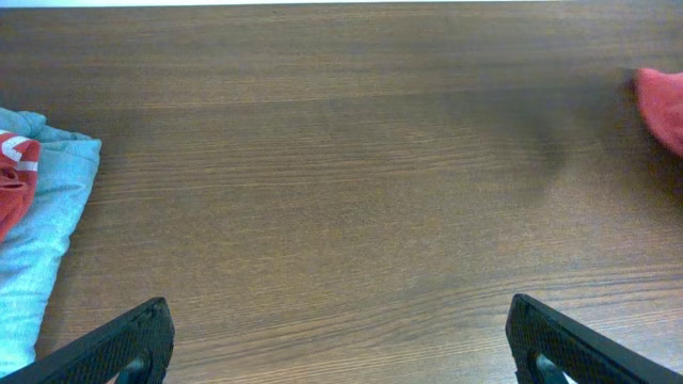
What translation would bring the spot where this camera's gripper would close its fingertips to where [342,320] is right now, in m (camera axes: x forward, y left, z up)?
(0.239, 0.001, -0.090)

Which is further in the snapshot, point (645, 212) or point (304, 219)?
point (645, 212)

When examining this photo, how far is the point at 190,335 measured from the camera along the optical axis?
0.315 meters

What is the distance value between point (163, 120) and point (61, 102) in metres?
0.111

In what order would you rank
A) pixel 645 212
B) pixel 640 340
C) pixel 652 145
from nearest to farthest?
pixel 640 340, pixel 645 212, pixel 652 145

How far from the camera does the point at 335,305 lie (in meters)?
0.338

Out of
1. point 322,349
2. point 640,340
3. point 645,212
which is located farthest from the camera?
point 645,212

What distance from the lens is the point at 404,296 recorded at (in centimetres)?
34.8

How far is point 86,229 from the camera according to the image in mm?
334

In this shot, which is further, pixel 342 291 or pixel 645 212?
pixel 645 212

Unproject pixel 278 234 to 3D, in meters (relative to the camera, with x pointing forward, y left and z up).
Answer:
(0.354, 0.067, -0.042)

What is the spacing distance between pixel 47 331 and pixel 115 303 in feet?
0.187

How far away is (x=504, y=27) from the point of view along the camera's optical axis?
0.477m

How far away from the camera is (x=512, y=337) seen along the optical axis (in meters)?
0.094

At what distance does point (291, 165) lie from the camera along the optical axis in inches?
14.92

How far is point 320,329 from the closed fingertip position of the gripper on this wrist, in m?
0.254

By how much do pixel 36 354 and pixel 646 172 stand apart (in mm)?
676

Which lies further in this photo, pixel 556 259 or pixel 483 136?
pixel 483 136

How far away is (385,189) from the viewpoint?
0.382 meters

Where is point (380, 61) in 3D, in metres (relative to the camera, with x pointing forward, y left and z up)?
(0.436, -0.046, 0.166)

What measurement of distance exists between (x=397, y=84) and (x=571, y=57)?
0.849ft

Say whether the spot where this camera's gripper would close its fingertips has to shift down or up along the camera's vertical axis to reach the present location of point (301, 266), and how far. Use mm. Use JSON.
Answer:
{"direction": "down", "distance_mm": 39}

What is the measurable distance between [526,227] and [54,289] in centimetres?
47.8

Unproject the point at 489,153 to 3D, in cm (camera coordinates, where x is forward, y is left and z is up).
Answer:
(41.1, -17.3, 4.7)

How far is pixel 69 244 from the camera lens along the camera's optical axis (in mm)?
328

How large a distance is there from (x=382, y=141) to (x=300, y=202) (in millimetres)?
119

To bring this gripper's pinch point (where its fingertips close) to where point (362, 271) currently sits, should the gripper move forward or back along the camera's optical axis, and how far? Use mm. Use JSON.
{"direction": "forward", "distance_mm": 256}
